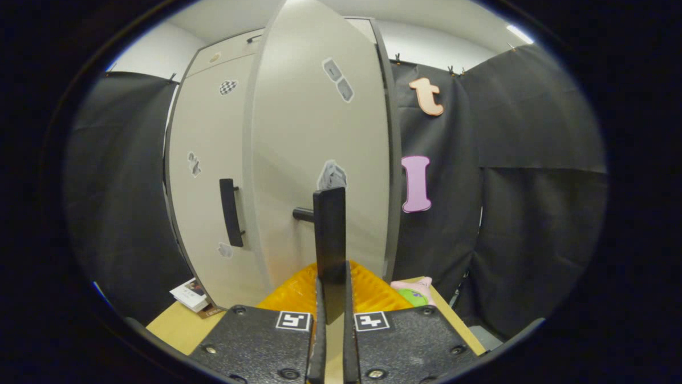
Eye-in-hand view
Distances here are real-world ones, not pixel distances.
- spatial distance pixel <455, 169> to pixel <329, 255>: 91.9 cm
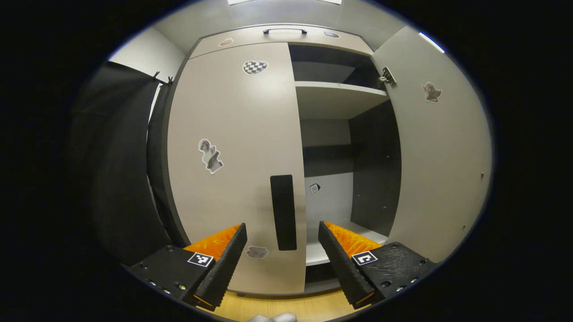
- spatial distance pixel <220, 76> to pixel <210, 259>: 30.6 cm
